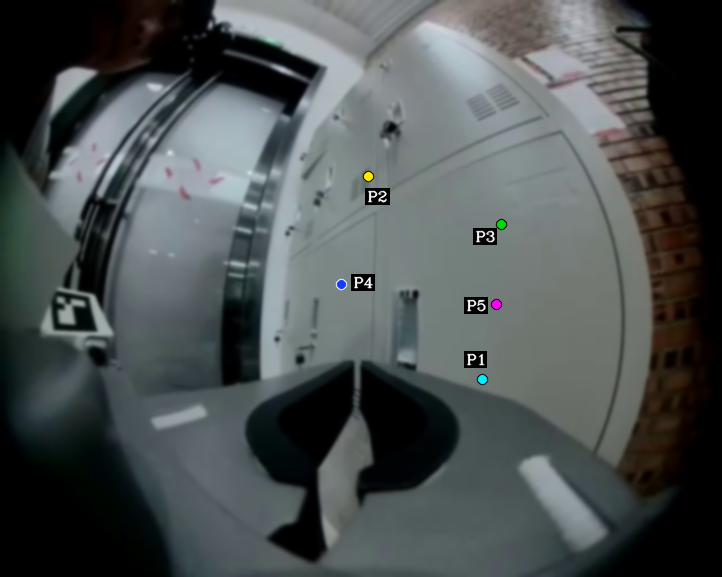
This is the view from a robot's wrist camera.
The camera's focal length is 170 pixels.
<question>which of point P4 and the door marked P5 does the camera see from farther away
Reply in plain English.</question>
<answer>Measured from the camera, the farther of point P4 and the door marked P5 is point P4.</answer>
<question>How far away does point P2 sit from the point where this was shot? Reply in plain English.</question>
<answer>In camera coordinates, point P2 has a depth of 35.7 cm.</answer>
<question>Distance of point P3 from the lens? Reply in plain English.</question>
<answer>The depth of point P3 is 15.0 cm.</answer>
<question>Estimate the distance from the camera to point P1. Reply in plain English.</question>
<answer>The depth at point P1 is 14.5 cm.</answer>
